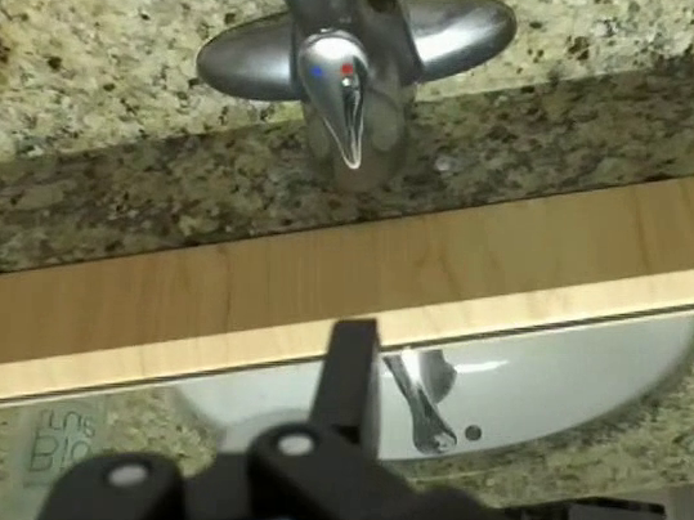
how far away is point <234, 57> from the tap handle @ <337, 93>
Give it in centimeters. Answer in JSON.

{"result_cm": 10.3}

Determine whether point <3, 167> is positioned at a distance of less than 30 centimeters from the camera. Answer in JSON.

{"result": false}

